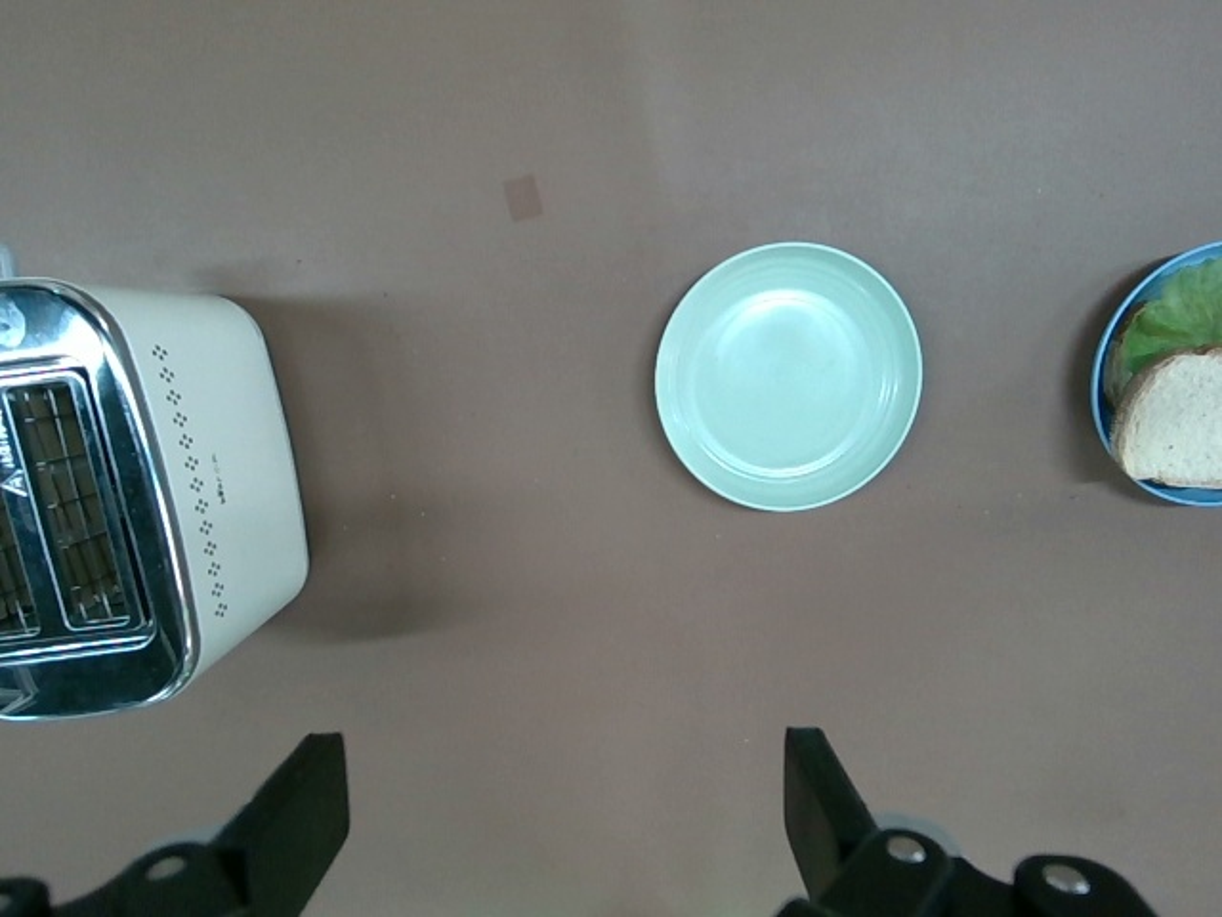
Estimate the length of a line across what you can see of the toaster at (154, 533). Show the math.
Physical size ≈ 24.5 cm
Edges: (154, 293), (154, 702)
Size in pixels = 702 - 293 = 409 px
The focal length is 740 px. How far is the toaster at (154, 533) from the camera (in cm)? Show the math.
Distance = focal length × physical size / size in pixels = 740 × 24.5 / 409 = 44.3 cm
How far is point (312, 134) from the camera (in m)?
0.543
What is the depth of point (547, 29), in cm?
53.0
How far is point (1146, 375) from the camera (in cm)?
52.5
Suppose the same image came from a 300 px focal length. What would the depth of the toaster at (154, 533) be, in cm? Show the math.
Distance = focal length × physical size / size in pixels = 300 × 24.5 / 409 = 18.0 cm
